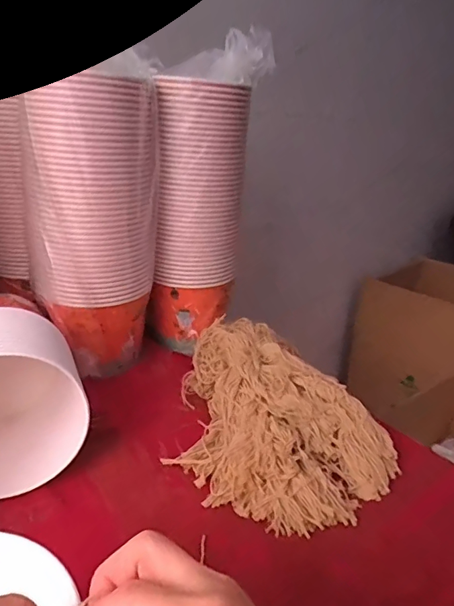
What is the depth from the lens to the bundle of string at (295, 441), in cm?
57.8
